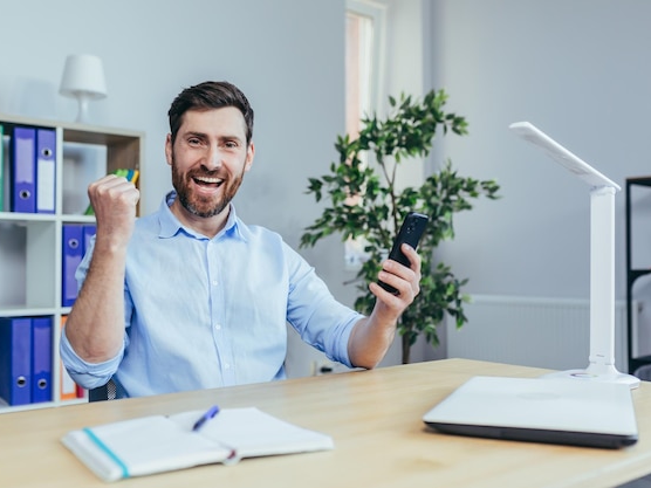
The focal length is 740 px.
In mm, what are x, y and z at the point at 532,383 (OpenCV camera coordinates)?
(301, 203, 1088)

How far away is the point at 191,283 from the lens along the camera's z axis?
153 cm

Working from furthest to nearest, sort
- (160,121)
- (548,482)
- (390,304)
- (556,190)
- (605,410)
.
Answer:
(556,190) → (160,121) → (390,304) → (605,410) → (548,482)

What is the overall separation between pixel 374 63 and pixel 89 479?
4127 millimetres

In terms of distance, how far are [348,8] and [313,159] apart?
1.22 meters

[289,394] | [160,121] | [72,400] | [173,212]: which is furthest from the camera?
[160,121]

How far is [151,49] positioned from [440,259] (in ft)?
7.22

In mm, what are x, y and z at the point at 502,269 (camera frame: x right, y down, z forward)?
(989, 144, 4164)

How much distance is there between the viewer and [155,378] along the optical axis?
1.45 meters

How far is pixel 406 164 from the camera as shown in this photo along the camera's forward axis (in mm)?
4514

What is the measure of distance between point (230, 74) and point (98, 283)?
7.58ft

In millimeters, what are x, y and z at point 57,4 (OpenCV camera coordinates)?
(-1014, -910, 2798)

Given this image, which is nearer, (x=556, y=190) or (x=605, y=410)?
(x=605, y=410)

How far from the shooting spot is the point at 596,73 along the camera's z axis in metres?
3.76

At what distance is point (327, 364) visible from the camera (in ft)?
12.2

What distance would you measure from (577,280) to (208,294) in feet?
9.03

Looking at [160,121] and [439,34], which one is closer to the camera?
[160,121]

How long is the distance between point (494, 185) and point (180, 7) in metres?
1.60

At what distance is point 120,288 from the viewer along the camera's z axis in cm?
123

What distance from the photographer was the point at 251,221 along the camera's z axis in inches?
134

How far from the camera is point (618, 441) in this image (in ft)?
2.72

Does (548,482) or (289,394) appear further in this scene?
(289,394)

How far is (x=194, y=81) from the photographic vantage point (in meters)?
3.25
